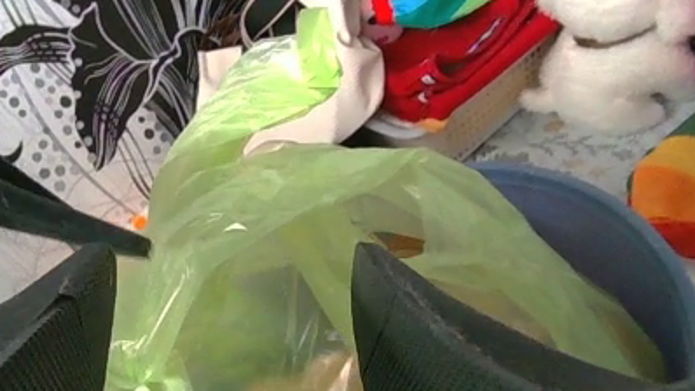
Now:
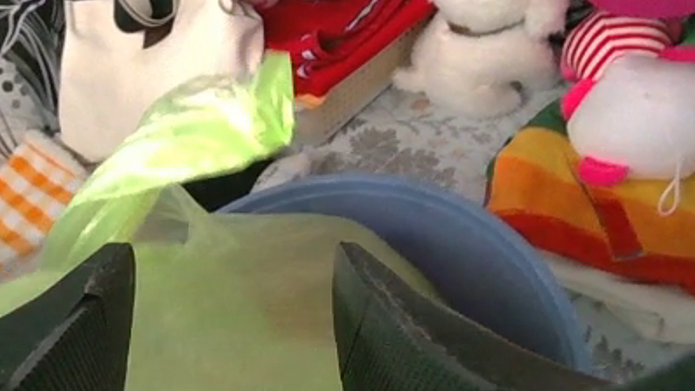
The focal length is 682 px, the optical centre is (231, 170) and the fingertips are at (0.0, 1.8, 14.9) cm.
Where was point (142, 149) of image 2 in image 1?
[213, 110]
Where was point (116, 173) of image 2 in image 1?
[184, 142]
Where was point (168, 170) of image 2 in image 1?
[235, 126]
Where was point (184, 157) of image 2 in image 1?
[250, 114]
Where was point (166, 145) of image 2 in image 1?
[236, 104]
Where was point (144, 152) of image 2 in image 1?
[214, 113]
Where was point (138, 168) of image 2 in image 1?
[207, 130]
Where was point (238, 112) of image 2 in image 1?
[293, 65]
